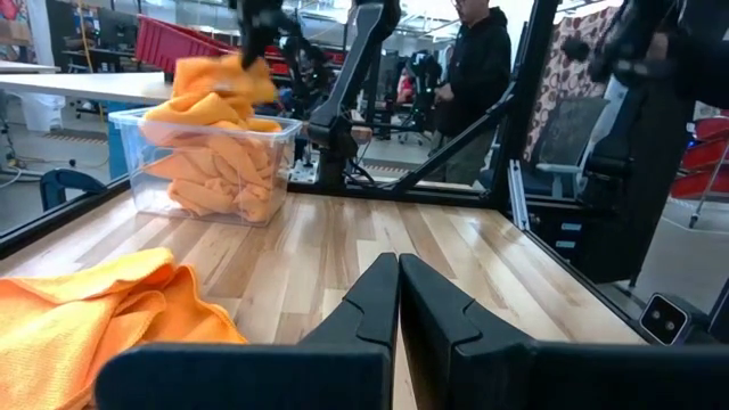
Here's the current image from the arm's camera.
Q: For this photo, is point x=521, y=49 or point x=641, y=231 closer to the camera?
A: point x=521, y=49
Q: Would you say point x=124, y=249 lies more than 1000 millimetres from where the camera is? Yes or no?
A: no
Q: Which one's further back, point x=100, y=361 or point x=146, y=213?
A: point x=146, y=213
